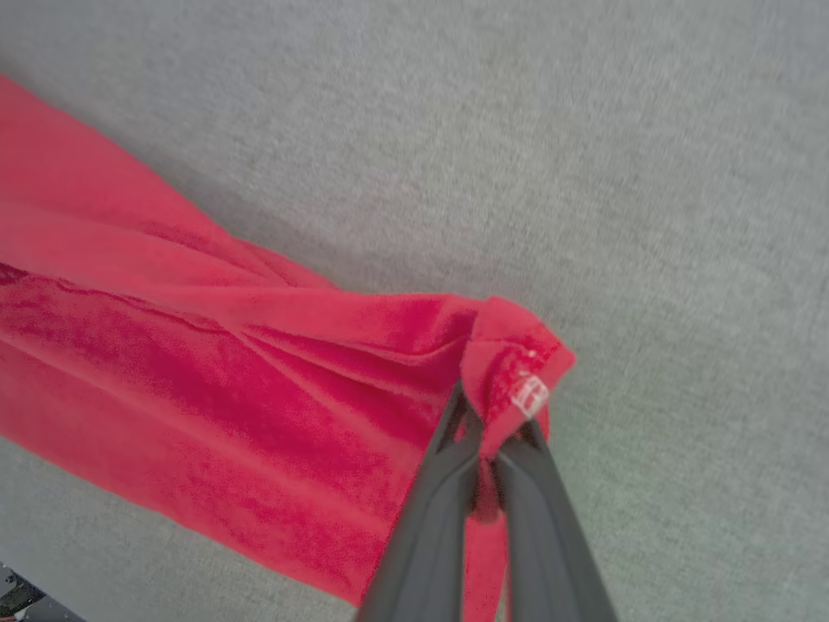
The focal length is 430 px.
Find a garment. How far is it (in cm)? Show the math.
Location: (229, 387)
Opposite edges: (113, 491), (231, 236)
Size in the image = √((231 − 113)² + (491 − 236)²) = 281 px
Physical size ≈ 11.0 cm
Depth = focal length × physical size ÷ size in the image = 430 × 11.0 ÷ 281 = 16.8 cm
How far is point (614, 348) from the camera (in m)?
0.161
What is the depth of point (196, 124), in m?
0.177
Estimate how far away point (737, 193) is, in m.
0.167
